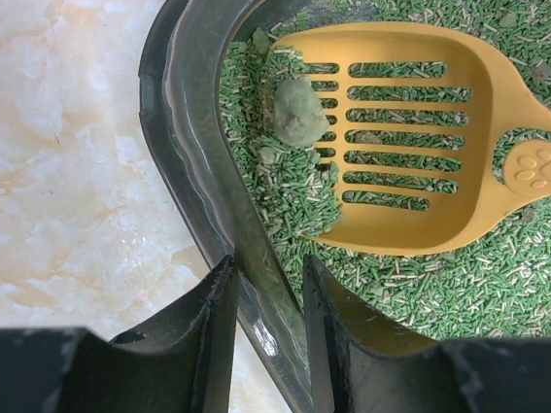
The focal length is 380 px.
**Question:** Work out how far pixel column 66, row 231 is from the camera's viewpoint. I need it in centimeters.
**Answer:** 22.7 cm.

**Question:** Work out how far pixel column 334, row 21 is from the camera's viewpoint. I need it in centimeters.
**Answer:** 21.4 cm.

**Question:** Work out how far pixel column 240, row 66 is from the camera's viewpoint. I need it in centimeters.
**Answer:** 20.6 cm.

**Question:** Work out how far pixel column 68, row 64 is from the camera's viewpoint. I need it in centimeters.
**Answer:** 21.2 cm.

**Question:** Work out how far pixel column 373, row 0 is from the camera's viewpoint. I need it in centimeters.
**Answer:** 21.1 cm.

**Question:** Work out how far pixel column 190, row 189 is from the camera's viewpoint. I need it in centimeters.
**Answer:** 16.3 cm.

